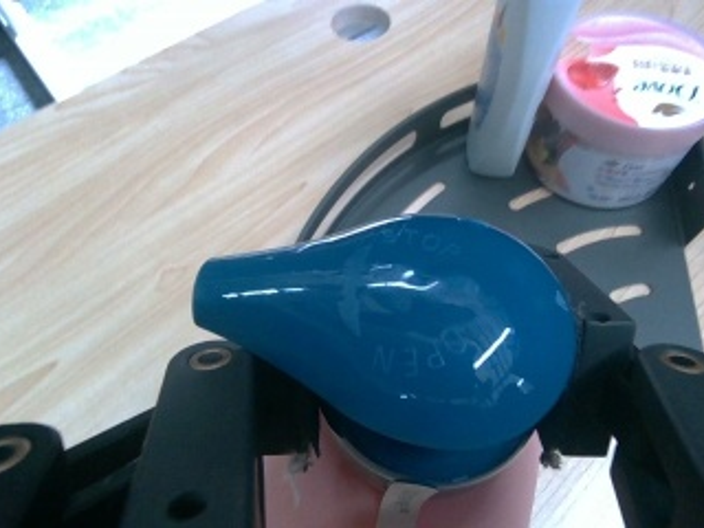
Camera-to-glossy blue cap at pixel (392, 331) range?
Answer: 2.8 inches or so.
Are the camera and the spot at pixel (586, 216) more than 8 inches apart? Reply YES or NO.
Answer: YES
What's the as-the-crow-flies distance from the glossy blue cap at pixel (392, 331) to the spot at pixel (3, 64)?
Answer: roughly 68.2 inches
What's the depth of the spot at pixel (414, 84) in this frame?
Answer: Roughly 14.1 inches.
